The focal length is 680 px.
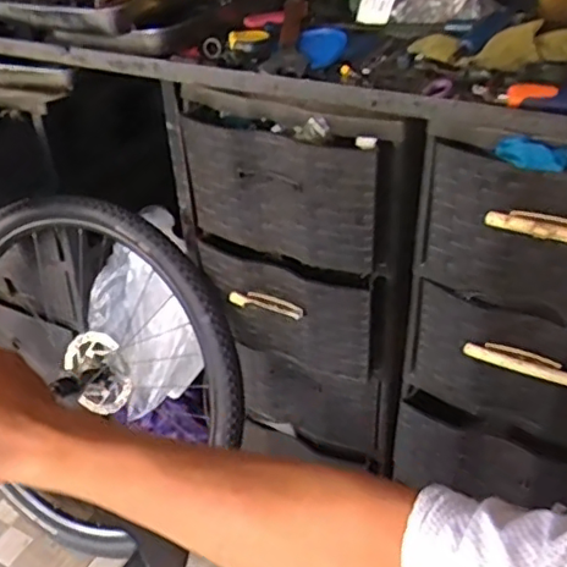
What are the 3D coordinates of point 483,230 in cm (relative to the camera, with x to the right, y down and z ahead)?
(23.9, -6.4, 82.8)

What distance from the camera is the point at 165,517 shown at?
0.416 meters

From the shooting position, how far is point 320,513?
40.5cm

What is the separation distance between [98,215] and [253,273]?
0.302 m

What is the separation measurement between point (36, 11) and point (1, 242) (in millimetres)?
479

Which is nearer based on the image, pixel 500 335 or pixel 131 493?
pixel 131 493

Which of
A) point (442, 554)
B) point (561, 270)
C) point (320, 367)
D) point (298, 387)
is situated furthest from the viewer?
point (298, 387)

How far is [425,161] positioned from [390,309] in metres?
0.244

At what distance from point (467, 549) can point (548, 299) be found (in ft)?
1.796

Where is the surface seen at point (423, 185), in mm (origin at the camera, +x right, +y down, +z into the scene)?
(176, -124, 865)

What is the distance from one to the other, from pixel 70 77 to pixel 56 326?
0.507 metres

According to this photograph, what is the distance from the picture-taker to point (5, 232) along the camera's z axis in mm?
1243

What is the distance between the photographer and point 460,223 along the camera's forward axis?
848 millimetres

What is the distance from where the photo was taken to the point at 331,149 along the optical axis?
83.7 centimetres

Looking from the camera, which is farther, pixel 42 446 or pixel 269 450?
pixel 269 450

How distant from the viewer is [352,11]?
1002 millimetres

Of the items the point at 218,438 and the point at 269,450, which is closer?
the point at 218,438

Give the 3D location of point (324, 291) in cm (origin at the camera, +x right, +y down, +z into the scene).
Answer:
(5.8, 1.1, 97.0)

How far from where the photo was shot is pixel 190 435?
1409mm

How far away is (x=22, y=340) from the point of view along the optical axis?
1390mm

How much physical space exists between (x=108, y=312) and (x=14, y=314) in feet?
0.860

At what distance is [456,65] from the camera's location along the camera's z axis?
2.703 feet

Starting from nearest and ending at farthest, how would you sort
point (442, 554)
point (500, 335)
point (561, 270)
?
point (442, 554)
point (561, 270)
point (500, 335)
